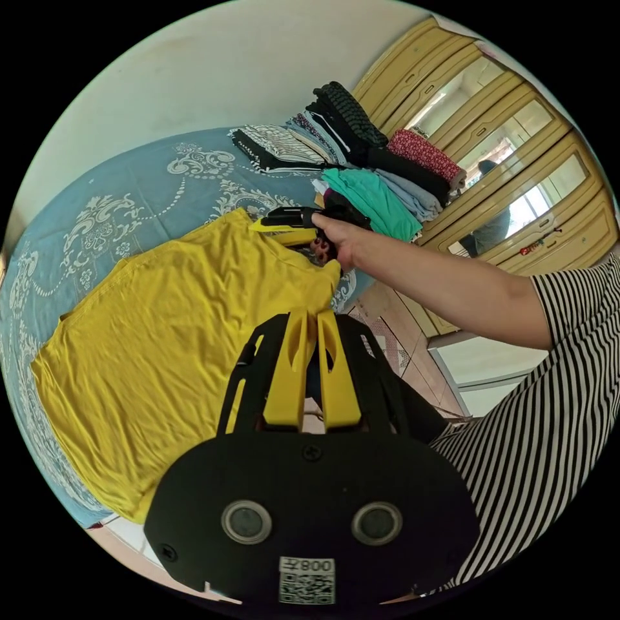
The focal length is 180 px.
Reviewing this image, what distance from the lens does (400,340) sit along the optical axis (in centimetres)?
148.0

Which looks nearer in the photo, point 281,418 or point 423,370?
point 281,418

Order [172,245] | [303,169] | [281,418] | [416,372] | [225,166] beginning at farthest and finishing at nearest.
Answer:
[416,372] → [303,169] → [225,166] → [172,245] → [281,418]

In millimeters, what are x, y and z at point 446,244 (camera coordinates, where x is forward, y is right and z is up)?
(1053, 975, 526)

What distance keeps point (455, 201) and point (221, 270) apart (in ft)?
4.627

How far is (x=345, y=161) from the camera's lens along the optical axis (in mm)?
744

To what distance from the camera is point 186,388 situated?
0.922 ft

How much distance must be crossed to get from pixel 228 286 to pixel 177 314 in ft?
0.418

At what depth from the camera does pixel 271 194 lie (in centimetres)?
54.4

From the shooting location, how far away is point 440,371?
1684mm

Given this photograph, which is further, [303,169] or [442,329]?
[442,329]

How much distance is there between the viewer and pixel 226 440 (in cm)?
4.9

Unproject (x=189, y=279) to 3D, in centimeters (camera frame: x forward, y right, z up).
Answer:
(34.4, -27.4, 8.1)

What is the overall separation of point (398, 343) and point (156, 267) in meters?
1.621

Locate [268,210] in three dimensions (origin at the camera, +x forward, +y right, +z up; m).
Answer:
(0.512, -0.142, 0.338)

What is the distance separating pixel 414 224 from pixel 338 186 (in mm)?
408

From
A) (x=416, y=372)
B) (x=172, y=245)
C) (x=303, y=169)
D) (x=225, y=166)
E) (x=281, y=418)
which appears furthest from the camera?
(x=416, y=372)

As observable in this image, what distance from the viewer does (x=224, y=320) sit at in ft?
1.164

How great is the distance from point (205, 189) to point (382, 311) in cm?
144.0

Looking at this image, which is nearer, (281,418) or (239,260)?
(281,418)

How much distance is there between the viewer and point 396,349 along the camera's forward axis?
55.76 inches

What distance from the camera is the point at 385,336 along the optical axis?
140.1 cm

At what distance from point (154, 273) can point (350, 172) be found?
30.04 inches
